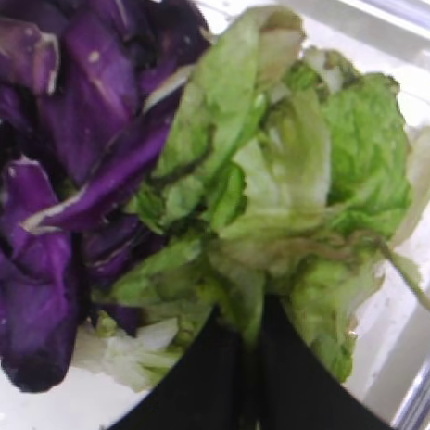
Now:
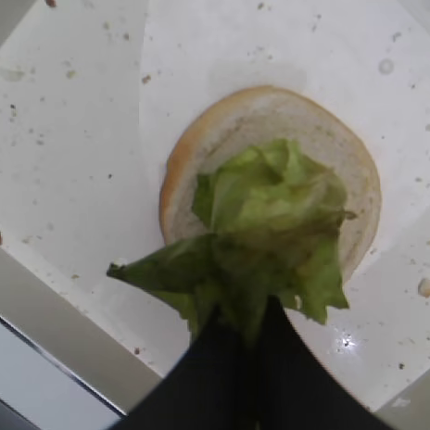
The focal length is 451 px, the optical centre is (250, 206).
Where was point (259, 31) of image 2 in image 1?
out of view
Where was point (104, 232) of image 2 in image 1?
out of view
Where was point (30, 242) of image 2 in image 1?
out of view
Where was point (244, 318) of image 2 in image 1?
on the gripper
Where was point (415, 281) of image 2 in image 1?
out of view
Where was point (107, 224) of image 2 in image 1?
out of view
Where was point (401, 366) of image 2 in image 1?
out of view
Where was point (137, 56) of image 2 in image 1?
out of view
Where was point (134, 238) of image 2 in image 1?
out of view
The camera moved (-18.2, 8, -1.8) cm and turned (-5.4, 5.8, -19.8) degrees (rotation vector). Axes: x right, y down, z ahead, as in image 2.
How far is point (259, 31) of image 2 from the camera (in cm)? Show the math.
Match in image 1: out of view, so can't triangulate
Depth by eye ≈ 18.1 cm
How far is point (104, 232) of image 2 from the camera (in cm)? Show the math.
Match in image 1: out of view, so can't triangulate
Depth by eye ≈ 20.3 cm
